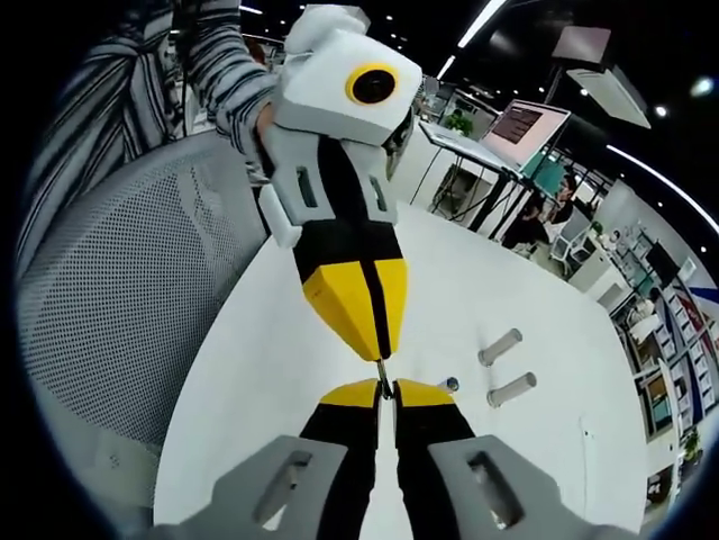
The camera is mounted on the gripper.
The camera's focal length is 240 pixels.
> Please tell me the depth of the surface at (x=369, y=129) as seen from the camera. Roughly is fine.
126 mm.
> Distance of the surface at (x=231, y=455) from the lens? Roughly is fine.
124 mm.
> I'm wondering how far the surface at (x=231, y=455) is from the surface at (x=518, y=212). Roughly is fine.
2279 mm.
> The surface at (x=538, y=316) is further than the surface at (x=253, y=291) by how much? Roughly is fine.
157 mm.
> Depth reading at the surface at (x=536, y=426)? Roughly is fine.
220 mm.
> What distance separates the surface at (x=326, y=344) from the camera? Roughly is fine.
231 mm.
